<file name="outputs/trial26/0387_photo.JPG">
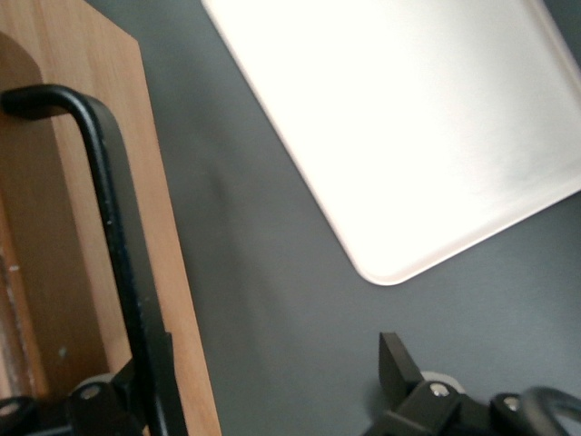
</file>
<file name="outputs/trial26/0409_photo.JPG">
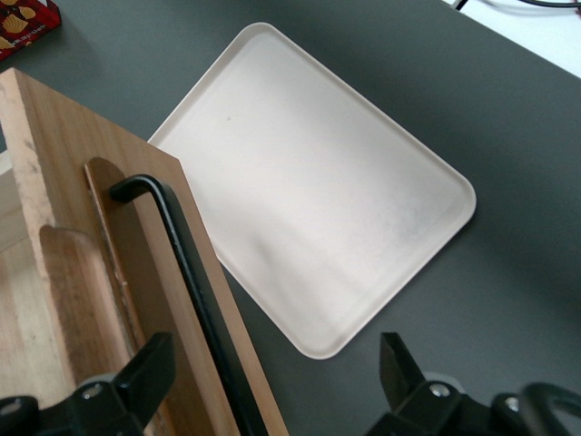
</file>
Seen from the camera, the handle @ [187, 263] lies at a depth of 18.5cm.
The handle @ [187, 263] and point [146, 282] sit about 2.7cm from each other.
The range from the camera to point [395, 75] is 42.2cm.
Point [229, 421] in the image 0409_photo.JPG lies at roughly 19.5cm from the camera.
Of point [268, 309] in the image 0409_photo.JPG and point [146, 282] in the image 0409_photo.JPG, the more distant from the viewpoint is point [268, 309] in the image 0409_photo.JPG.
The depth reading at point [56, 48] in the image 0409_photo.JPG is 57.4cm.
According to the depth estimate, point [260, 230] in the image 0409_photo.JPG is 44.6cm from the camera.
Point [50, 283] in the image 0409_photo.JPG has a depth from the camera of 15.0cm.
